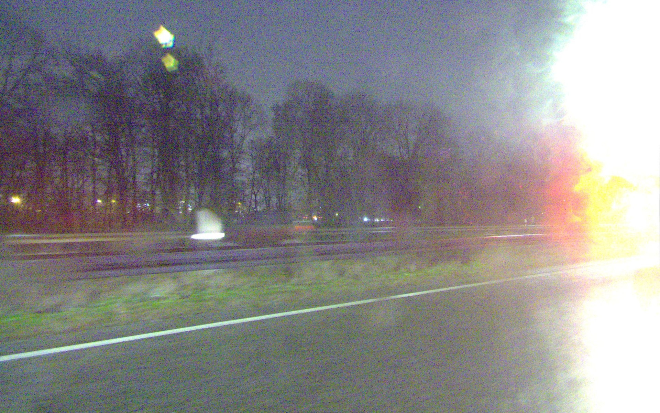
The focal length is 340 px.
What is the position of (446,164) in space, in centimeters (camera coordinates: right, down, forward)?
(876, -327, 2610)

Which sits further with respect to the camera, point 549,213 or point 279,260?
point 549,213

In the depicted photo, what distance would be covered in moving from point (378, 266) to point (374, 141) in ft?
62.3

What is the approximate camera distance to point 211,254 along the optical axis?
5675 millimetres

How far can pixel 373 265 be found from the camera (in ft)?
24.3

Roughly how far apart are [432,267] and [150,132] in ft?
75.8

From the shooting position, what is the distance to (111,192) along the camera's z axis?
1683 centimetres

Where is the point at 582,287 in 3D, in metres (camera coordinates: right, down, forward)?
(4.74, 1.44, 6.41)

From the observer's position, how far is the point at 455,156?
26010 millimetres

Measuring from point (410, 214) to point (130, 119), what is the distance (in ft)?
79.7

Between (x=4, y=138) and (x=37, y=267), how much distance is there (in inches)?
658

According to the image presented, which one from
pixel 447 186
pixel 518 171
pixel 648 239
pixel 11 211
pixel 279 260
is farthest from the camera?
pixel 518 171

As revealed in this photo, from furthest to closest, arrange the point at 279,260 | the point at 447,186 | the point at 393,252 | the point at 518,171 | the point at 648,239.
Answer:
the point at 518,171
the point at 447,186
the point at 648,239
the point at 393,252
the point at 279,260

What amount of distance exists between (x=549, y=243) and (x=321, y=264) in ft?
32.7

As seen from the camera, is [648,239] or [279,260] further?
[648,239]

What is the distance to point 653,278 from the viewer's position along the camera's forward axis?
7519 millimetres

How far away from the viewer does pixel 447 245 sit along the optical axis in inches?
342

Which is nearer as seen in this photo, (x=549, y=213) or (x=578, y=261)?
(x=578, y=261)

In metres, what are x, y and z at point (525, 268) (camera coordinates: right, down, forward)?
(4.73, 1.40, 8.32)

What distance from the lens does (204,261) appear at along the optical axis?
18.3ft

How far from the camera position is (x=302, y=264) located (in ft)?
23.2

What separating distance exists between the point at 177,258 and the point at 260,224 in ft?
25.1

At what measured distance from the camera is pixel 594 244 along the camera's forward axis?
42.7 ft
